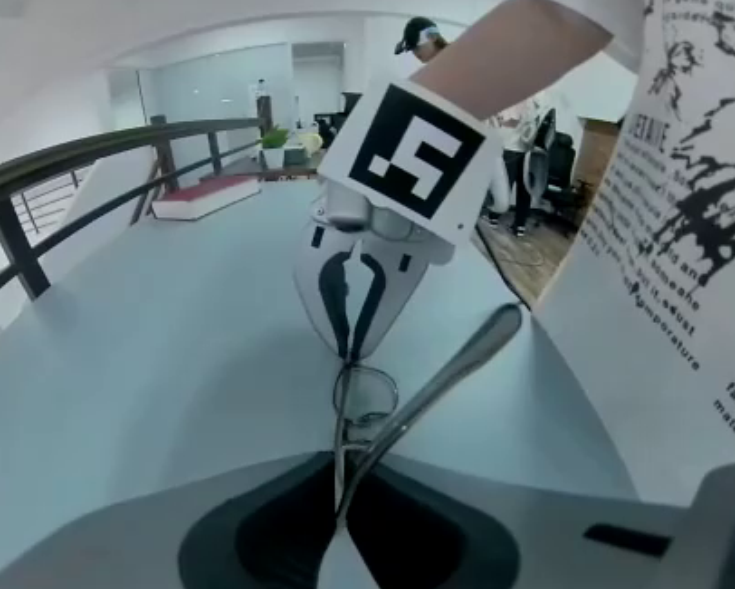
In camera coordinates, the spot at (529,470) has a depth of sixteen centimetres.
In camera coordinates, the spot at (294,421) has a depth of nineteen centimetres.
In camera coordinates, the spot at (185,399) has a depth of nineteen centimetres.
